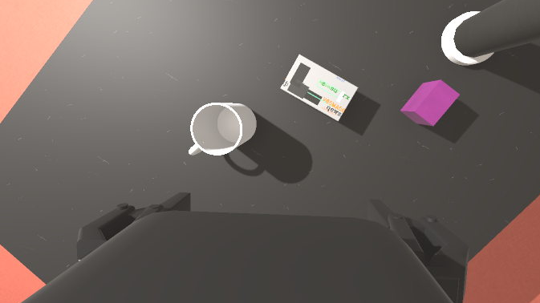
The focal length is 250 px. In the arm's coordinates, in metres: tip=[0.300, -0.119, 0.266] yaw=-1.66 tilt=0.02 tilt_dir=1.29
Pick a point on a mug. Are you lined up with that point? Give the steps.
Mug: at (221, 127)
Where the gripper would land: (295, 136)
Offset right in the image ≈ -0.144 m
Offset up in the image ≈ 0.012 m
Image right, in the arm's axes = (cos(yaw), sin(yaw)) = (cos(-1.66), sin(-1.66)) = (-0.089, -0.996)
Image up, in the arm's axes = (-sin(yaw), cos(yaw)) = (0.996, -0.089)
Move = offset right × image right + offset up × image up = -0.144 × (-0.089, -0.996) + 0.012 × (0.996, -0.089) = (0.025, 0.142) m
Goal = tip + move = (0.300, -0.119) + (0.025, 0.142) = (0.325, 0.023) m
Length of the move = √(0.025² + 0.142²) = 0.144 m
Lined up (within 0.02 m)? 0.144 ≥ 0.02, so no
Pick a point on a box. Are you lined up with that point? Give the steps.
Box: at (318, 87)
Where the gripper would land: (295, 136)
Offset right in the image ≈ 0.039 m
Offset up in the image ≈ 0.091 m
Image right, in the arm's axes = (cos(yaw), sin(yaw)) = (cos(-1.66), sin(-1.66)) = (-0.089, -0.996)
Image up, in the arm's axes = (-sin(yaw), cos(yaw)) = (0.996, -0.089)
Move = offset right × image right + offset up × image up = 0.039 × (-0.089, -0.996) + 0.091 × (0.996, -0.089) = (0.087, -0.047) m
Goal = tip + move = (0.300, -0.119) + (0.087, -0.047) = (0.387, -0.166) m
Length of the move = √(0.087² + (-0.047)²) = 0.099 m
Lined up (within 0.02 m)? 0.099 ≥ 0.02, so no
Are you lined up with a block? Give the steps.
Block: at (429, 103)
Where the gripper would land: (295, 136)
Offset right in the image ≈ 0.219 m
Offset up in the image ≈ 0.069 m
Image right, in the arm's axes = (cos(yaw), sin(yaw)) = (cos(-1.66), sin(-1.66)) = (-0.089, -0.996)
Image up, in the arm's axes = (-sin(yaw), cos(yaw)) = (0.996, -0.089)
Move = offset right × image right + offset up × image up = 0.219 × (-0.089, -0.996) + 0.069 × (0.996, -0.089) = (0.049, -0.224) m
Goal = tip + move = (0.300, -0.119) + (0.049, -0.224) = (0.349, -0.343) m
Length of the move = √(0.049² + (-0.224)²) = 0.229 m
Lined up (within 0.02 m)? 0.229 ≥ 0.02, so no
